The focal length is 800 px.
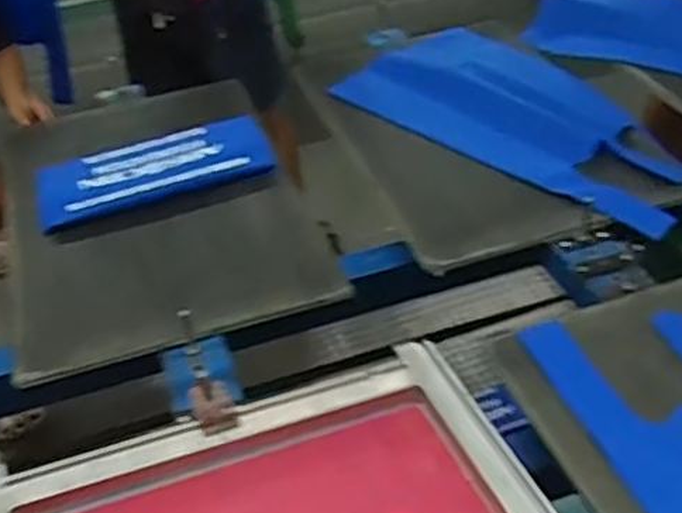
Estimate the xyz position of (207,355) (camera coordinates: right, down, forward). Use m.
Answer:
(-0.153, 0.114, 0.916)

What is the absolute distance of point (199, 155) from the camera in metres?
1.161

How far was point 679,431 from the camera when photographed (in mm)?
796

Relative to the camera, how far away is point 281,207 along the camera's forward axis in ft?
3.743

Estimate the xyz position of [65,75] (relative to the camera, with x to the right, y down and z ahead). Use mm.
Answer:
(-746, -491, 2158)

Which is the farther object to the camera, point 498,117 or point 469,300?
point 469,300

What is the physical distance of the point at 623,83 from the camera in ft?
4.522

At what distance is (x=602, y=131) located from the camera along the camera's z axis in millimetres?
1162

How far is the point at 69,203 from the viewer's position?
1087 mm

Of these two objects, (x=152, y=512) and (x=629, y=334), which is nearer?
(x=152, y=512)

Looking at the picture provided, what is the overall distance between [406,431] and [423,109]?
0.651 m

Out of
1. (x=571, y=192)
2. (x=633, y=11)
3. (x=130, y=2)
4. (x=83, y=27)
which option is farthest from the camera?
(x=83, y=27)

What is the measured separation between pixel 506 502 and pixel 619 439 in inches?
6.64

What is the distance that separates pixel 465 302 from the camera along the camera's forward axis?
6.179 ft

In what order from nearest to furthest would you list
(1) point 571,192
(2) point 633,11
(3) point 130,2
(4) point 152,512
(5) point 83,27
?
(4) point 152,512 < (1) point 571,192 < (2) point 633,11 < (3) point 130,2 < (5) point 83,27

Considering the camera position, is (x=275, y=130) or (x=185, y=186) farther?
(x=275, y=130)

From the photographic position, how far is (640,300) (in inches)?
35.89

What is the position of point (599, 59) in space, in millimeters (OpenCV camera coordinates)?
(435, -331, 1373)

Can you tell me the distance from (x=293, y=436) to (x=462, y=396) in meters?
0.170

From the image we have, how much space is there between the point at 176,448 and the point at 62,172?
0.538 metres

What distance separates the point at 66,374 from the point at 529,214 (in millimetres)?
627

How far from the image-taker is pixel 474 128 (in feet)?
4.061

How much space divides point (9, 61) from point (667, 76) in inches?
52.57
